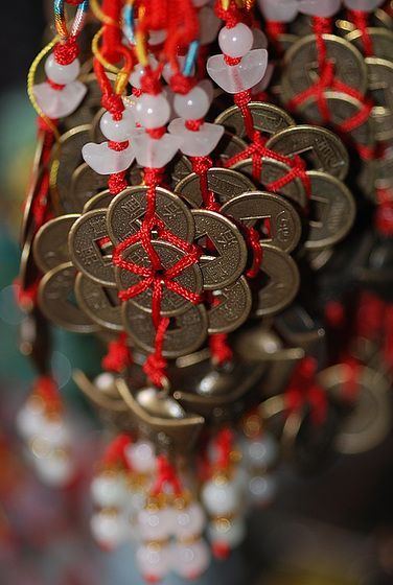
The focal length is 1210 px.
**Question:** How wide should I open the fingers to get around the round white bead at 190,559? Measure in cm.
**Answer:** ~1.0 centimetres.

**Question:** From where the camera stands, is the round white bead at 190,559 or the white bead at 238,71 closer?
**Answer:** The white bead.

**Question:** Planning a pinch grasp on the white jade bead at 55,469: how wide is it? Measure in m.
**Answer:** ~0.010 metres.

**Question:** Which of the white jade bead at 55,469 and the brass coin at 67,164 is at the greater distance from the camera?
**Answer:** The white jade bead.

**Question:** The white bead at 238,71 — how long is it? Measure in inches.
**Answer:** ~0.5 inches.

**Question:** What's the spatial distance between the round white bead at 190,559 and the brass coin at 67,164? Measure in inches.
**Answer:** ~4.6 inches.

